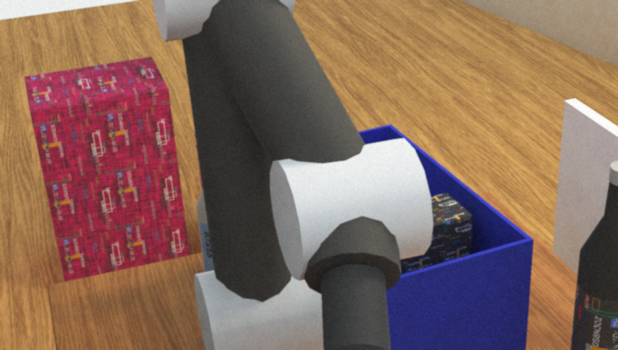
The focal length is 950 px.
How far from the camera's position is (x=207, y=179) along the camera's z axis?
36.73 inches

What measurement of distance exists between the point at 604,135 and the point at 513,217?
0.629 feet

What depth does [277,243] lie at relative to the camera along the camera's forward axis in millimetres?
951

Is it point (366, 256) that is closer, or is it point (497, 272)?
point (366, 256)

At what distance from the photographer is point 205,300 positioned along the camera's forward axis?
954 mm

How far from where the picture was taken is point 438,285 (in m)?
1.127

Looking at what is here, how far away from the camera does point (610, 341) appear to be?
1099mm

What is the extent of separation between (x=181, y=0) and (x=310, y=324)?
1.159ft

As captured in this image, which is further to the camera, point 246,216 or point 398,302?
point 398,302

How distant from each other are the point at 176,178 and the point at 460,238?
1727 millimetres

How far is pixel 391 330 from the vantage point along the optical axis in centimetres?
112.8

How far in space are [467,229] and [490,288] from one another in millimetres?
104

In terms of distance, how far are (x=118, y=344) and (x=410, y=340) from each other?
410mm

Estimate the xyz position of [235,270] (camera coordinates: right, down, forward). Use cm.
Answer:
(-7.4, 9.5, 95.1)

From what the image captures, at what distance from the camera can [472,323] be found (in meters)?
1.176

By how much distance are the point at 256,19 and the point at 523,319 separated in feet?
1.914

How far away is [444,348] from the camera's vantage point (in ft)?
3.859

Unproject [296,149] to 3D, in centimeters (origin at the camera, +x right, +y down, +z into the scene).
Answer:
(-1.1, -2.3, 83.1)

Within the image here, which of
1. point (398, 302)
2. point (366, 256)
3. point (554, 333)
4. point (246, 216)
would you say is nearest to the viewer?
point (366, 256)

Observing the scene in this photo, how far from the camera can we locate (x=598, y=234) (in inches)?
42.02

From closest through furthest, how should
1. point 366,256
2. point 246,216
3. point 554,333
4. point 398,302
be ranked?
point 366,256 → point 246,216 → point 398,302 → point 554,333

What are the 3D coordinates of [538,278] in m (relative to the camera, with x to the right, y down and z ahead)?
(0.333, 0.151, 1.379)

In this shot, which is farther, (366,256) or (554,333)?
(554,333)
